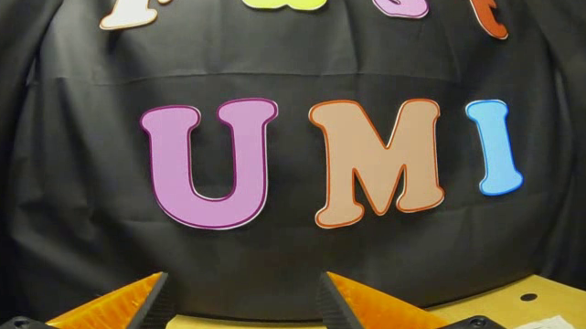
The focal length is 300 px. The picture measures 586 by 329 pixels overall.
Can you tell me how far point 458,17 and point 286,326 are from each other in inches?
48.40

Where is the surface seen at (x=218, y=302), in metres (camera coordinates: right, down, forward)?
(-0.184, 0.427, 0.693)

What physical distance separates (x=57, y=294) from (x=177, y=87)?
0.84m

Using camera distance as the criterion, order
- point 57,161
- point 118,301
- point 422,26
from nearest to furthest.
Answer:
point 118,301
point 57,161
point 422,26

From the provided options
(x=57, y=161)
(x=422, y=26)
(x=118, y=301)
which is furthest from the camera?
(x=422, y=26)

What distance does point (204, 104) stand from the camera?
68.2 centimetres

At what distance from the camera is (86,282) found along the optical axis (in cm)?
63.3

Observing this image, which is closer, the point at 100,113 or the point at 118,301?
the point at 118,301

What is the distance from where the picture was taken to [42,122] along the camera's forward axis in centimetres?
63.4

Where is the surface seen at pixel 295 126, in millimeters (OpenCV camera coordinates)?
(8, -103, 694)

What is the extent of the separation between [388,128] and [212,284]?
646mm

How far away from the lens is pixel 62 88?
647 mm

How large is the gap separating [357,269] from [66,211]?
2.732ft

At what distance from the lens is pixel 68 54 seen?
655 millimetres

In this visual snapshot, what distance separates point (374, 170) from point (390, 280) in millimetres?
349

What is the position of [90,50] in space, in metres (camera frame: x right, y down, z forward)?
(-0.610, -0.395, 0.670)

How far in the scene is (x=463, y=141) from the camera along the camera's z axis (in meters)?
0.76

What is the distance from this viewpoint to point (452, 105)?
0.76 meters

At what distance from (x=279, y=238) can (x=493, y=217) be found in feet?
2.17

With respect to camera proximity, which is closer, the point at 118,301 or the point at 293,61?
the point at 118,301

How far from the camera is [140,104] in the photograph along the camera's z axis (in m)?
0.68

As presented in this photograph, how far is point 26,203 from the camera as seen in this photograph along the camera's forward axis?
60.6 cm

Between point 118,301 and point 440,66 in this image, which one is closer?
point 118,301
